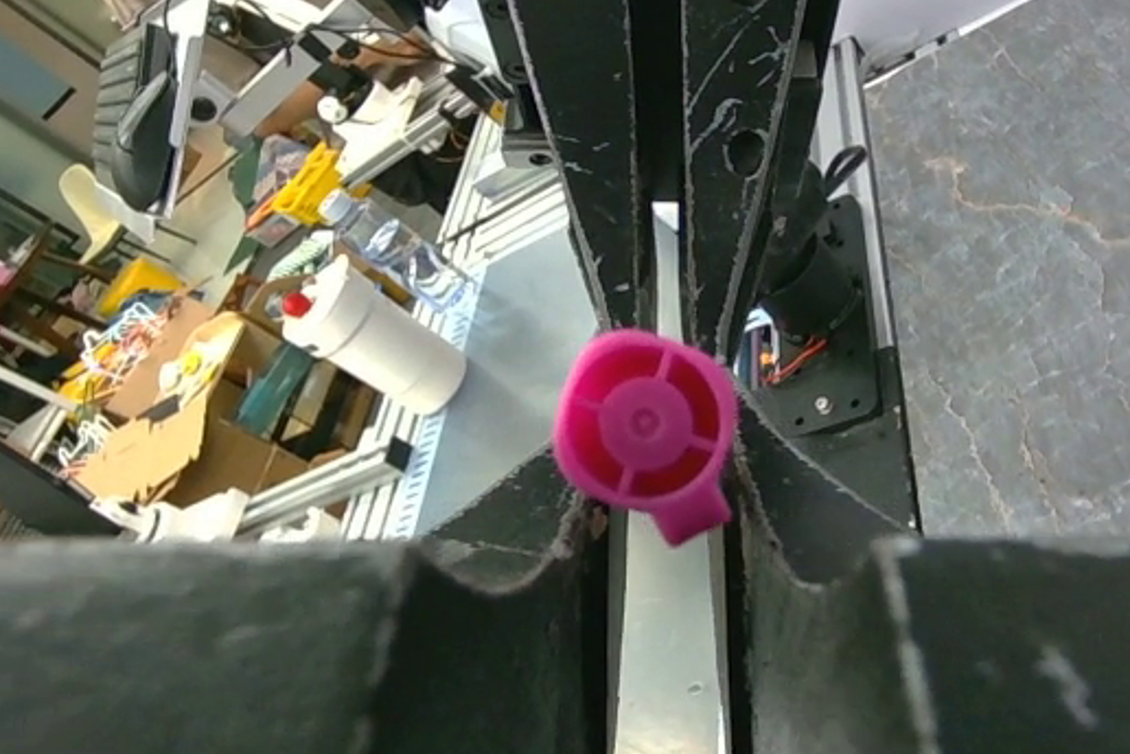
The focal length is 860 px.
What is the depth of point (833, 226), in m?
0.65
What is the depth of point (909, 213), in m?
0.62
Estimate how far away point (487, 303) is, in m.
0.93
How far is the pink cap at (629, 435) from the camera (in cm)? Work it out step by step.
True span ≈ 1.8 cm
Edges: (555, 430), (732, 442)
Span in the image = √((732 - 555)² + (442 - 430)²) = 177 px
Depth = focal length · true span / span in the image = 860 · 1.8 / 177 = 8.7 cm
